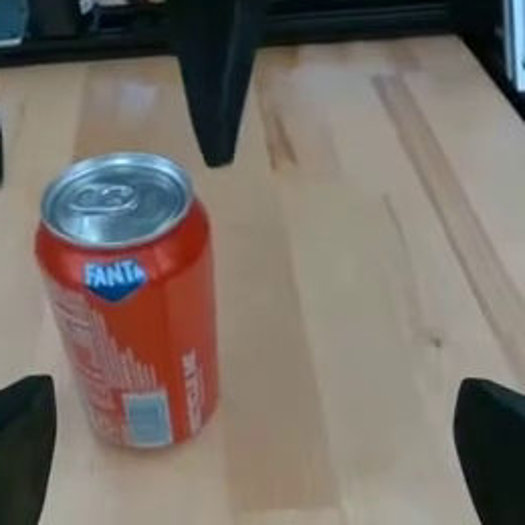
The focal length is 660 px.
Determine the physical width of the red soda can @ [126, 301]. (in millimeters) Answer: Approx. 60 mm
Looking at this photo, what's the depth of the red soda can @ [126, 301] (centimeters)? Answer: Approx. 22.6 cm
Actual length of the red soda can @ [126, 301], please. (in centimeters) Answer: Approx. 12.5 cm
